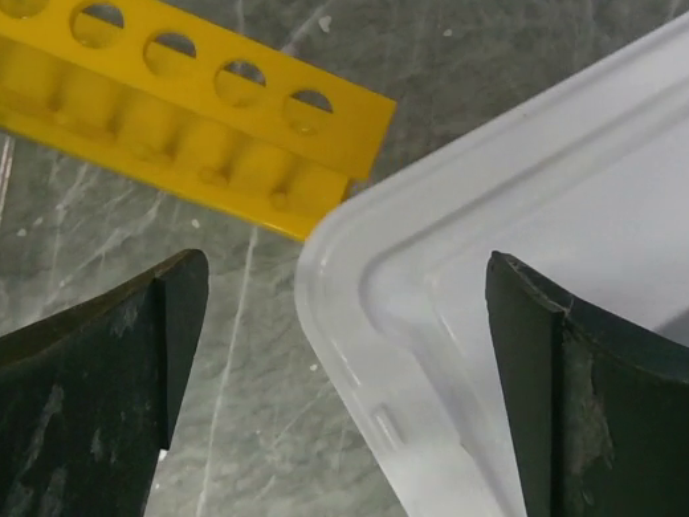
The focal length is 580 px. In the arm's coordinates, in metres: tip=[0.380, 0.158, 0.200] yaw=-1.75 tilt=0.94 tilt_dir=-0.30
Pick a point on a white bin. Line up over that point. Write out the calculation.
White bin: pixel (618, 186)
Going straight down, the gripper lands at: (330, 259)
Gap right in the picture: about 0.101 m
Gap up in the picture: about 0.024 m
Picture right, in the arm's axes = (cos(yaw), sin(yaw)) = (cos(-1.75), sin(-1.75)) = (-0.178, -0.984)
Picture up, in the arm's axes = (-sin(yaw), cos(yaw)) = (0.984, -0.178)
Move = gap right * picture right + gap up * picture up = 0.101 * (-0.178, -0.984) + 0.024 * (0.984, -0.178) = (0.006, -0.104) m
Target = tip + move = (0.380, 0.158) + (0.006, -0.104) = (0.386, 0.054) m
Length of the move = sqrt(0.006^2 + (-0.104)^2) = 0.104 m
Already lined up (within 0.02 m)? 0.104 >= 0.02, so no
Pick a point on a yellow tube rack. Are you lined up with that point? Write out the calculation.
Yellow tube rack: pixel (127, 126)
Going straight down, the gripper lands at: (330, 259)
Gap right in the picture: about -0.099 m
Gap up in the picture: about 0.066 m
Picture right, in the arm's axes = (cos(yaw), sin(yaw)) = (cos(-1.75), sin(-1.75)) = (-0.178, -0.984)
Picture up, in the arm's axes = (-sin(yaw), cos(yaw)) = (0.984, -0.178)
Move = gap right * picture right + gap up * picture up = -0.099 * (-0.178, -0.984) + 0.066 * (0.984, -0.178) = (0.083, 0.086) m
Target = tip + move = (0.380, 0.158) + (0.083, 0.086) = (0.463, 0.244) m
Length of the move = sqrt(0.083^2 + 0.086^2) = 0.120 m
Lined up (within 0.02 m)? 0.120 >= 0.02, so no
